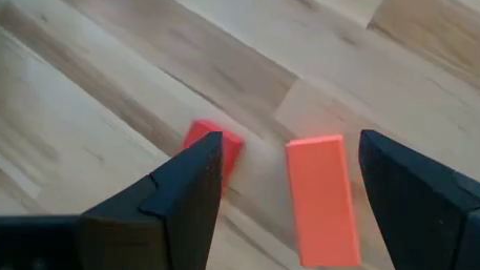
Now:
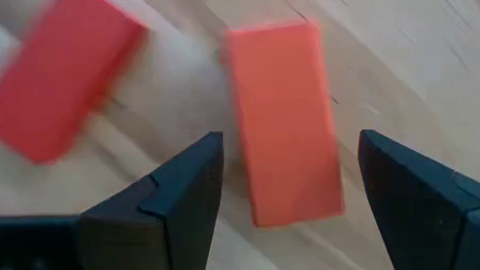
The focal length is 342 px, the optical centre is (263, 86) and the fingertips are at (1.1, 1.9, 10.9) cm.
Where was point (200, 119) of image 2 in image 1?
[281, 201]
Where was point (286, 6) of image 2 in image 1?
[328, 113]
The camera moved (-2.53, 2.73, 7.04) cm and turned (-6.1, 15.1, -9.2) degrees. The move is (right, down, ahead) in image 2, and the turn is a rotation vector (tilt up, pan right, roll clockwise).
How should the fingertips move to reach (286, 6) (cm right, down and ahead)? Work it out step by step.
In image 1: (328, 113)
Lens distortion: small
With the camera's turn undone = (328, 113) rotated by (6.1, -15.1, 9.2) degrees = (235, 79)
Disparity in y = 79 − 6 = 73 px
Pixels from centre = 79 − 86 = -7 px
Depth = (focal length × move down − pixels from centre × move ahead) ÷ disparity = (342 × 2.73 − (-7) × 7.04) ÷ 73 = (933.66 − (-49.28)) ÷ 73 = 982.94 ÷ 73 = 13.5 cm
Right of the camera = (x − centre x) × depth ÷ focal length = (286 − 263) × 13.5 ÷ 342 = 0.9 cm
Down from the camera = (y − centre y) × depth ÷ focal length = (6 − 86) × 13.5 ÷ 342 = -3.2 cm
From the fingertips = (right, down, depth) − fingertips = (0.9, -3.2, 13.5) − (1.1, 1.9, 10.9) = (-0.2, -5.1, 2.6) cm
Would closing now pinch that exact spot? no
